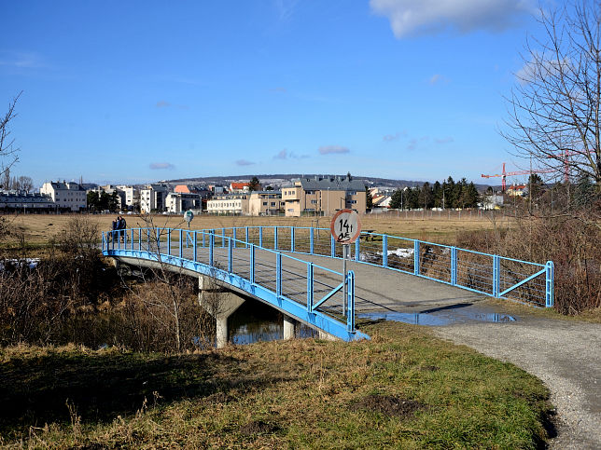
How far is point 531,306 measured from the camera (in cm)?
1291

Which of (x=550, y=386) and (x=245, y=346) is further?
(x=245, y=346)

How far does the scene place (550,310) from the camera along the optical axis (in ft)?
40.8

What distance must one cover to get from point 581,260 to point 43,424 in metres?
16.5

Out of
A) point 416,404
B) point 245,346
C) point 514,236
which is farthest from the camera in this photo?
point 514,236

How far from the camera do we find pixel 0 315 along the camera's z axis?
14.7 metres

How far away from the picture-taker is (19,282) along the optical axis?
16.1 metres

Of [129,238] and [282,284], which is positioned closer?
[282,284]

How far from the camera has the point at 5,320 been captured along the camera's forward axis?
1498 centimetres

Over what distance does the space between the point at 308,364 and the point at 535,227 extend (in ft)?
41.1

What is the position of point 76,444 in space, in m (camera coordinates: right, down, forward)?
(-2.12, 2.08, 5.13)

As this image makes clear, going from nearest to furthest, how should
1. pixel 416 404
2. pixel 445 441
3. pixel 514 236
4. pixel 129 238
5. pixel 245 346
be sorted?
pixel 445 441, pixel 416 404, pixel 245 346, pixel 514 236, pixel 129 238

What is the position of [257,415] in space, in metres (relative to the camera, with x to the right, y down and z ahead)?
(-0.47, 2.07, 5.91)

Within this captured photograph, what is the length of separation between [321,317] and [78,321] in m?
14.9

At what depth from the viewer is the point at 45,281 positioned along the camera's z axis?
23.0 m

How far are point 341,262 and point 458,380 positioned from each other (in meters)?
13.2

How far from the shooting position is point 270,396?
6625 millimetres

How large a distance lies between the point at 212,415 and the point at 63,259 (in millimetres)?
24961

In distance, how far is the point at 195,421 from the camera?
5.69m

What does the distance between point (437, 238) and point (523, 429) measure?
3238 cm

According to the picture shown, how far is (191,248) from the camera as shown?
27.8 metres

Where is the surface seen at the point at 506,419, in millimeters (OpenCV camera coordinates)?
(2138, 2026, 5648)

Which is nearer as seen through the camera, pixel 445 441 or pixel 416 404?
pixel 445 441
